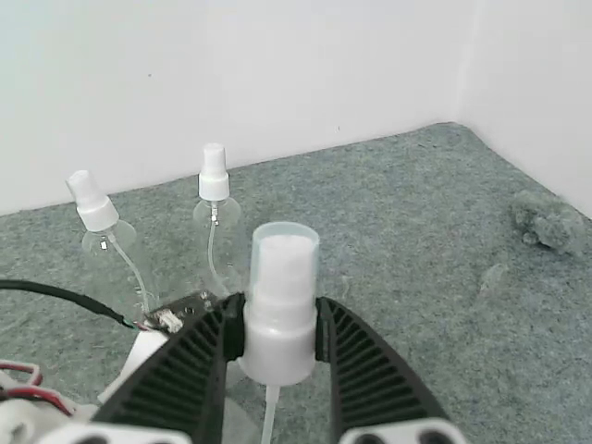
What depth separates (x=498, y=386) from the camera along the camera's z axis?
294 mm

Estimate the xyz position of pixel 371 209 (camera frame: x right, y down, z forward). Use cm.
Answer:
(7.9, -1.0, 41.7)

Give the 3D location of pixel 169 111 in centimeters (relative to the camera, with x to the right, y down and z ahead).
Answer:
(-12.5, -11.0, 42.6)

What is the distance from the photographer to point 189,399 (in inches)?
3.46

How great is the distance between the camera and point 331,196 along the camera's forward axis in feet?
1.418

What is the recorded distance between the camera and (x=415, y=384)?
0.292 ft

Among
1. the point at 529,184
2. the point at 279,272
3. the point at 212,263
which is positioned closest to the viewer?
the point at 279,272

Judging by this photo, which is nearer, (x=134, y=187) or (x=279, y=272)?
(x=279, y=272)

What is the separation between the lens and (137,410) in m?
0.082

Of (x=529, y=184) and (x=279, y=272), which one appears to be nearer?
(x=279, y=272)

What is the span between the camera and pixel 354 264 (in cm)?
36.8

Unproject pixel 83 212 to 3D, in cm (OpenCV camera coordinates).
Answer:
(-12.4, -0.4, 24.9)

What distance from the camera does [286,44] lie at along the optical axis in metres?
0.426

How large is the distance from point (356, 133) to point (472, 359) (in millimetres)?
306

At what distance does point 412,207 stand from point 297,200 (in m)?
0.116

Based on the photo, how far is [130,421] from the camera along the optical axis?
0.079 meters

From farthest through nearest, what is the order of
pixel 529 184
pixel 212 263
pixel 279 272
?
pixel 529 184 → pixel 212 263 → pixel 279 272

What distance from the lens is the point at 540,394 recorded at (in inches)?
11.38

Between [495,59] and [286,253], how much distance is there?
1.627ft

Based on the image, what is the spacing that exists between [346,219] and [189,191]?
170mm

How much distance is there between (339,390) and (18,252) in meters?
0.407

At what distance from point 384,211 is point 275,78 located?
181 millimetres

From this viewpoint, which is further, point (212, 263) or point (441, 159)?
point (441, 159)
